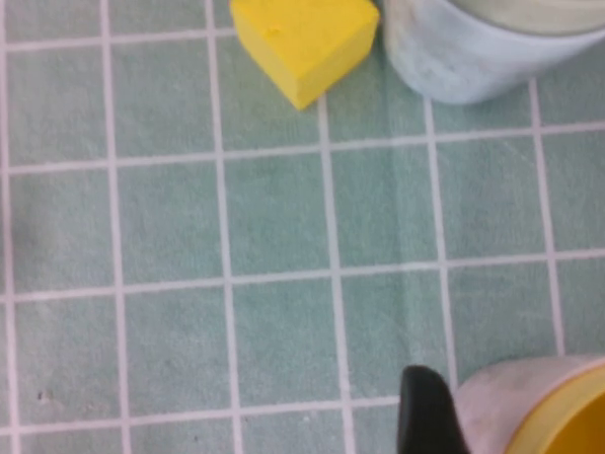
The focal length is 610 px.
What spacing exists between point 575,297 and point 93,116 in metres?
0.206

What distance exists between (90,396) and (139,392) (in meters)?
0.018

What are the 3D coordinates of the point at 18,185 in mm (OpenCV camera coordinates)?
(-113, -16, 244)

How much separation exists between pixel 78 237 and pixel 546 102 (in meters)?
0.197

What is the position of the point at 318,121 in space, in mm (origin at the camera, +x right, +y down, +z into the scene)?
(7, -43, 251)

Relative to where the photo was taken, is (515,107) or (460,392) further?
(515,107)

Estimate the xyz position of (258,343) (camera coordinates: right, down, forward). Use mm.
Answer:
(-17, 46, 240)

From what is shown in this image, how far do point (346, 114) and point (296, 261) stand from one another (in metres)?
0.064

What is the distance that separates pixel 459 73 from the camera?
20.6 centimetres

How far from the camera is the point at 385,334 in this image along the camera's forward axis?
242mm

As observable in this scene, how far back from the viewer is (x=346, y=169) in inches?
9.80

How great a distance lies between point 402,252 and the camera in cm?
24.6

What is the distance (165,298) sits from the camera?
241 millimetres

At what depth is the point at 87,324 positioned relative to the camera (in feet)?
0.781

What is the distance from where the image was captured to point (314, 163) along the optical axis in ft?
0.817

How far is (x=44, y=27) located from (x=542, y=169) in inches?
8.29

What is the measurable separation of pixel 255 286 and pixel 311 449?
66 mm

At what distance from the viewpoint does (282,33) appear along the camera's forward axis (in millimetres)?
214

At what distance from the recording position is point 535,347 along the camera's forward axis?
244 millimetres
